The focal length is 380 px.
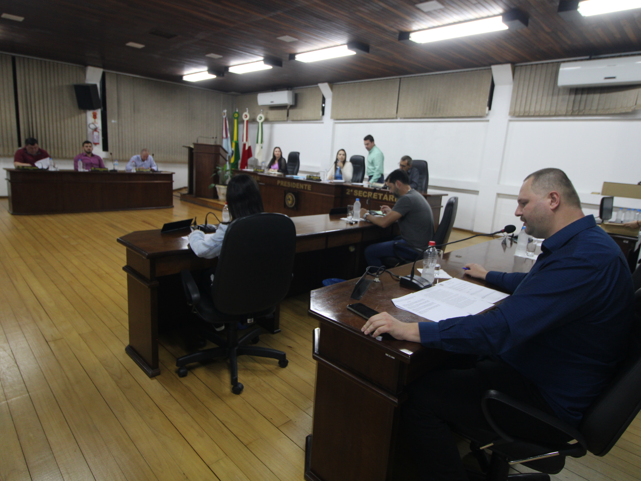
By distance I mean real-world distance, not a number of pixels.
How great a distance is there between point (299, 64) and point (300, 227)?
528cm

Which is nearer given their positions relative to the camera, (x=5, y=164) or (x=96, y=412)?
(x=96, y=412)

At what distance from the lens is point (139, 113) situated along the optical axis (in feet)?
32.1

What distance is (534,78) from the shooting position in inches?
242

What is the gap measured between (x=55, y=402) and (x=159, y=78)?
31.9ft

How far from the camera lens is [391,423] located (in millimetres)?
1262

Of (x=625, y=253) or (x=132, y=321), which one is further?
(x=625, y=253)

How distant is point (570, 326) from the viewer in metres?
1.16

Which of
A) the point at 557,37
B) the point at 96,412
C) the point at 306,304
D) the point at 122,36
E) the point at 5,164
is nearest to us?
the point at 96,412

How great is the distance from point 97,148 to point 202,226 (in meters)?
8.47

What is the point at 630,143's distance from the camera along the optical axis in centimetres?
554

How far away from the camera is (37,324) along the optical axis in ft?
9.16

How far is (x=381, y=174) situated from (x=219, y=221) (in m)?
4.70

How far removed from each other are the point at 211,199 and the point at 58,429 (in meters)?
7.90

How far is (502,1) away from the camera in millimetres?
3878

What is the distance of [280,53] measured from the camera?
648 centimetres

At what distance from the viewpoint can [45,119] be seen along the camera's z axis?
27.2 feet

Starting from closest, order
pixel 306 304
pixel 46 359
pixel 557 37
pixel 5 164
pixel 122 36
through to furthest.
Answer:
pixel 46 359 < pixel 306 304 < pixel 557 37 < pixel 122 36 < pixel 5 164

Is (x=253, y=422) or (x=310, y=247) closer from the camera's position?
(x=253, y=422)

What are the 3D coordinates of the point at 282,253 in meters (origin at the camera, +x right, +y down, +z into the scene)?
(-0.21, 0.07, 2.06)

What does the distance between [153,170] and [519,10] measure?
272 inches

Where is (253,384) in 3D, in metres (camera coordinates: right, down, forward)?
(-0.40, 0.86, 2.25)

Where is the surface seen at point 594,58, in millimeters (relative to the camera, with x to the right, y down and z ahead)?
(3914, -2597, 5490)
